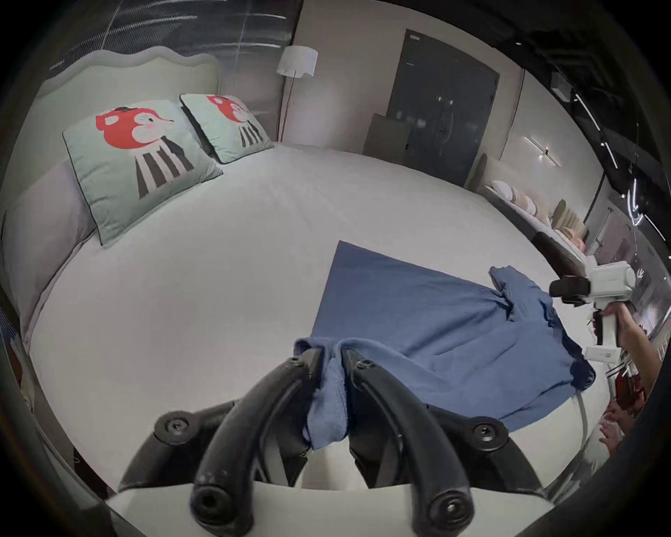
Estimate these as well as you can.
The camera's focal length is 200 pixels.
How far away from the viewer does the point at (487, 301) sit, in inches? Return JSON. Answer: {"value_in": 10.4}
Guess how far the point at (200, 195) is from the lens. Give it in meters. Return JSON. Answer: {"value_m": 0.398}
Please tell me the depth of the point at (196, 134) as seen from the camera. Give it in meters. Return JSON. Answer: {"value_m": 0.565}
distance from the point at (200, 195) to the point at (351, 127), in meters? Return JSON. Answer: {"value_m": 2.453}
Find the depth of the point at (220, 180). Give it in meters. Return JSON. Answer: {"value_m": 0.481}
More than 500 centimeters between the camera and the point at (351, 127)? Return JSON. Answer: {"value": false}
